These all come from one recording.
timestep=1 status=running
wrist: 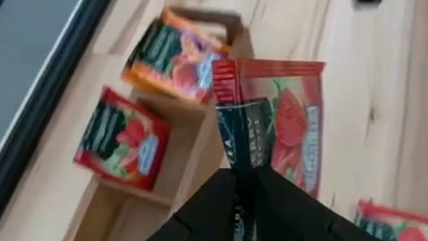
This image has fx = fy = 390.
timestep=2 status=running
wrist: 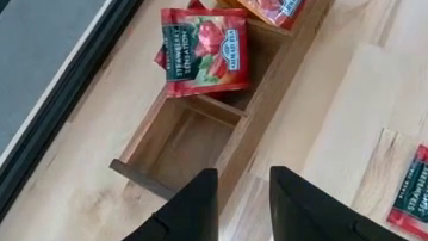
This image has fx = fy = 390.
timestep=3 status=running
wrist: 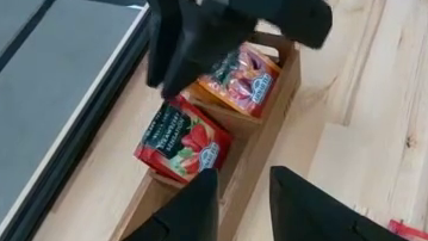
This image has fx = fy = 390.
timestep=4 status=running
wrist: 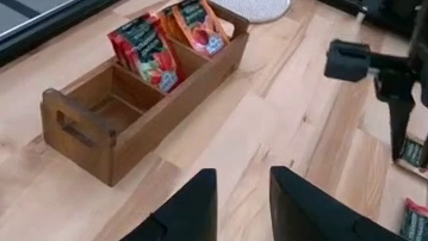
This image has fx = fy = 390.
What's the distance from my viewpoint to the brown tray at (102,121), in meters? 0.291
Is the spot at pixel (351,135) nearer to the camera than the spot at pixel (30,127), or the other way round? spot at pixel (30,127)
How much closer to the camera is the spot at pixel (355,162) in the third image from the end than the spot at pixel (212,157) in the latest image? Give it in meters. 0.073
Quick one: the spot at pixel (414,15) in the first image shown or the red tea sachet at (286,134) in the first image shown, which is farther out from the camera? spot at pixel (414,15) in the first image shown
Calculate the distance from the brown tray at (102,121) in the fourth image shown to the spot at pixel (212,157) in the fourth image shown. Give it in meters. 0.124
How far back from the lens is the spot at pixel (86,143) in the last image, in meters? 0.309
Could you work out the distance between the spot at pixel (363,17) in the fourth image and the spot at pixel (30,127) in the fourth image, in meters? 0.552
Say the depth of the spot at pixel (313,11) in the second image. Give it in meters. 0.323
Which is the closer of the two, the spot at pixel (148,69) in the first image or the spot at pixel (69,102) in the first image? spot at pixel (148,69) in the first image
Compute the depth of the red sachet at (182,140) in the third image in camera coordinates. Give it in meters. 0.327
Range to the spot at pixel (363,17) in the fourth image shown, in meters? 0.657
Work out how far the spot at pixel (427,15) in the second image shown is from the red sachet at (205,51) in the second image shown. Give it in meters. 0.200
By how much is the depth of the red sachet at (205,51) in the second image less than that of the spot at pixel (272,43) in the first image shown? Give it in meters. 0.072
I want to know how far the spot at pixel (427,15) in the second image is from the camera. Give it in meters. 0.337
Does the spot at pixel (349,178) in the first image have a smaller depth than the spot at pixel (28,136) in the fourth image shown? yep
